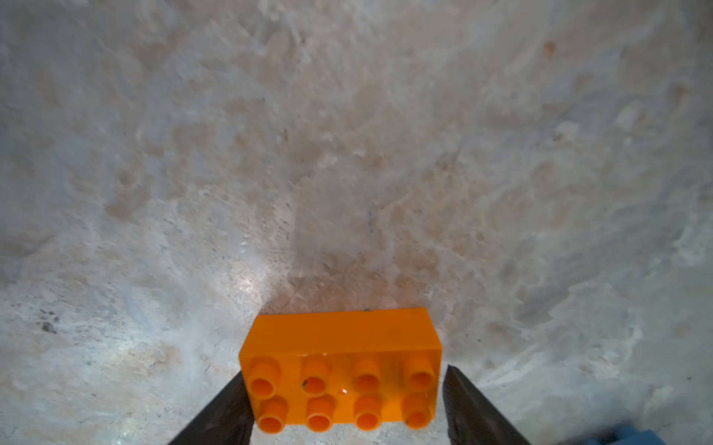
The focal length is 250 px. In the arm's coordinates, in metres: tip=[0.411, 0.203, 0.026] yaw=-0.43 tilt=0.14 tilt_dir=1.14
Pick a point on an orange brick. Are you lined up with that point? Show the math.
Orange brick: pixel (339, 370)
Spot straight below the gripper: (347, 377)
Offset right in the image ≈ -0.003 m
Offset up in the image ≈ 0.015 m
Image right, in the arm's axes = (cos(yaw), sin(yaw)) = (cos(-0.43), sin(-0.43)) = (0.909, -0.417)
Image up, in the arm's axes = (-sin(yaw), cos(yaw)) = (0.417, 0.909)
Move = offset right × image right + offset up × image up = -0.003 × (0.909, -0.417) + 0.015 × (0.417, 0.909) = (0.004, 0.015) m
New position = tip + move = (0.411, 0.203) + (0.004, 0.015) = (0.415, 0.218) m
Length of the move = √(0.004² + 0.015²) = 0.016 m
Lined up (within 0.02 m)? 0.016 < 0.02, so yes
